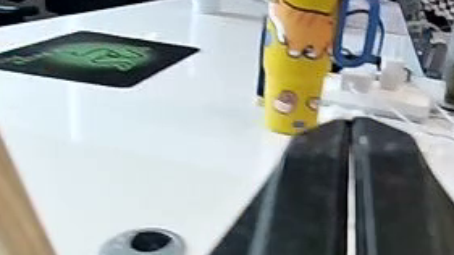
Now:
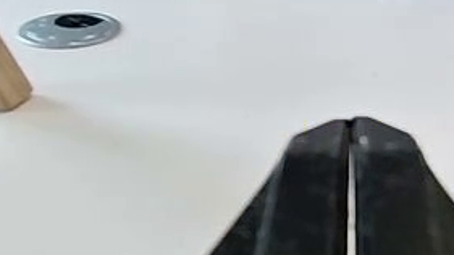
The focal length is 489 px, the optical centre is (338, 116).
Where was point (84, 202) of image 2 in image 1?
out of view
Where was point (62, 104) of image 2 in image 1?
out of view
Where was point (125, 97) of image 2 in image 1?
out of view
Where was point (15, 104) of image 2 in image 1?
out of view
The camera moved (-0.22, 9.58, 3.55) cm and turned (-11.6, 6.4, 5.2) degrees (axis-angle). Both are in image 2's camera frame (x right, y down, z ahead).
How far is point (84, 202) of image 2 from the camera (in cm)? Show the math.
Same point in image 1: out of view, so can't triangulate
Depth by eye ~ 18.5 cm
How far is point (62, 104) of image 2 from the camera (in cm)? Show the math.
Same point in image 1: out of view, so can't triangulate
Depth by eye ~ 24.4 cm
